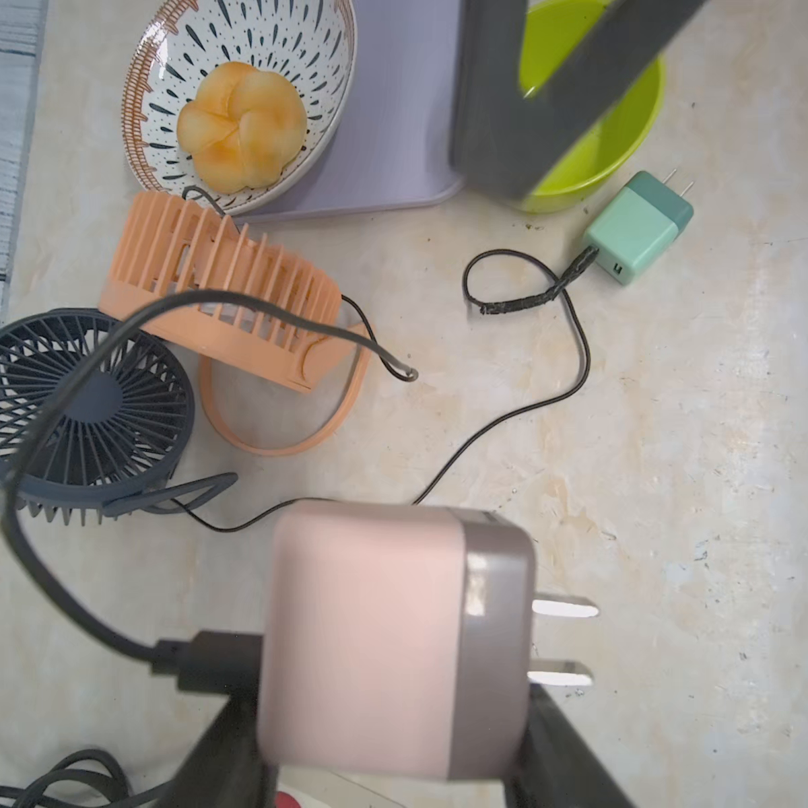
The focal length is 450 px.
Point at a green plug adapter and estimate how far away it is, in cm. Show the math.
Location: (637, 227)
Edges: (609, 204), (663, 251)
Apparent size = √((663 - 609)² + (251 - 204)²) = 72 px
Physical size ≈ 4.0 cm
Distance = focal length × physical size / apparent size = 450 × 4.0 / 72 = 25.0 cm
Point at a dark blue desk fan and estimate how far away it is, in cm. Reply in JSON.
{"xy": [78, 405], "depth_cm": 27.7}
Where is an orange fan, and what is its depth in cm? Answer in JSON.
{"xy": [185, 326], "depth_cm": 21.1}
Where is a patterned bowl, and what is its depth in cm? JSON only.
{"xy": [327, 42], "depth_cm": 33.6}
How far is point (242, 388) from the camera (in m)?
0.352
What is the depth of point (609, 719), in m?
0.265
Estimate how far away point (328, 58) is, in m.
0.338
